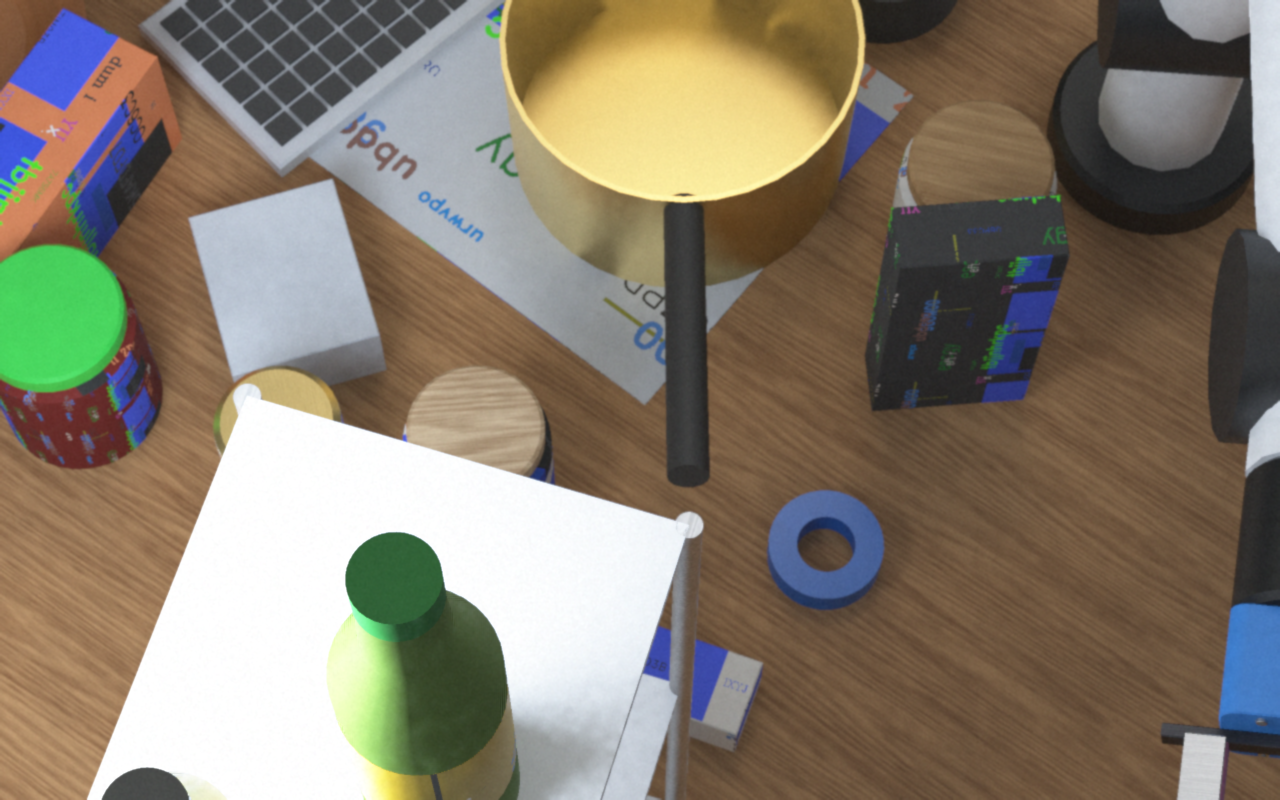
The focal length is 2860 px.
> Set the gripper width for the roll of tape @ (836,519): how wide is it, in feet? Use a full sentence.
Side to side, the width of the roll of tape @ (836,519) is about 0.2 ft.
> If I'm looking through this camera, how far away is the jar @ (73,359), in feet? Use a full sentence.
From the look of it, the jar @ (73,359) is 4.9 ft from the camera.
